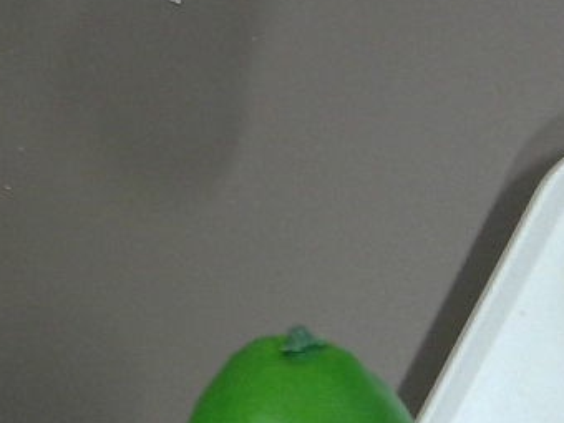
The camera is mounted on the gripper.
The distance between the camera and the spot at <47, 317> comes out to 28.2 cm.
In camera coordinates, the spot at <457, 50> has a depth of 26.7 cm.
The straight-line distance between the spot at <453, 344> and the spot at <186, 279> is 10.0 cm.
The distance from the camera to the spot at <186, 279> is 28.1 cm.
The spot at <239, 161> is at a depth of 27.3 cm.
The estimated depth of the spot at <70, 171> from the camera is 27.1 cm.
